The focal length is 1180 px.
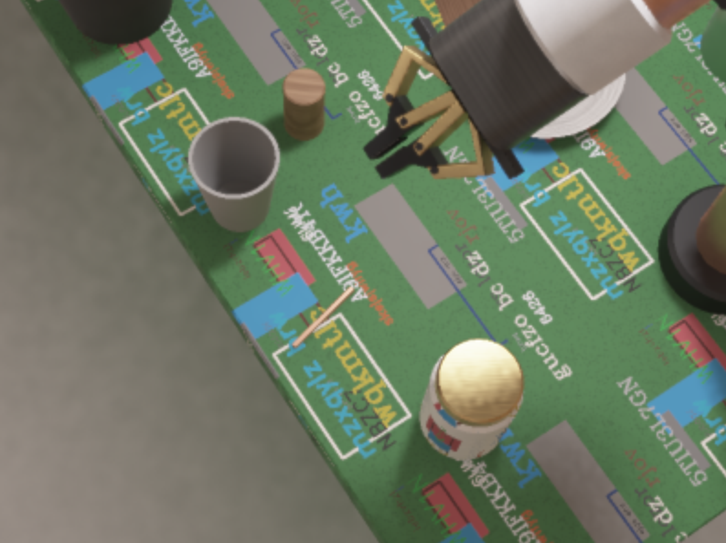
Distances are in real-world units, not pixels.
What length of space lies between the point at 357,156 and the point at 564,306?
21.2 cm

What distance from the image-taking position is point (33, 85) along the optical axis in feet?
6.190

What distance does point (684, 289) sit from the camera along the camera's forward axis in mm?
932

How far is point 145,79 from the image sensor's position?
3.297 feet

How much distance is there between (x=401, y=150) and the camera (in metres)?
0.641

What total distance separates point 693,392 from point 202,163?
42.4 centimetres

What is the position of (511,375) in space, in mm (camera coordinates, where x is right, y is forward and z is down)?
(102, 808, 72)

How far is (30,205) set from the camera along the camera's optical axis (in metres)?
1.807

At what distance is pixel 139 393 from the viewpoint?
5.583ft

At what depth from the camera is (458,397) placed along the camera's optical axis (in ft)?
2.624

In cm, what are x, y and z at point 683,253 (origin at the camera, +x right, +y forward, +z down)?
(25.2, 92.6, -1.4)

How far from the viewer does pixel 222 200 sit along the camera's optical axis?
2.892ft
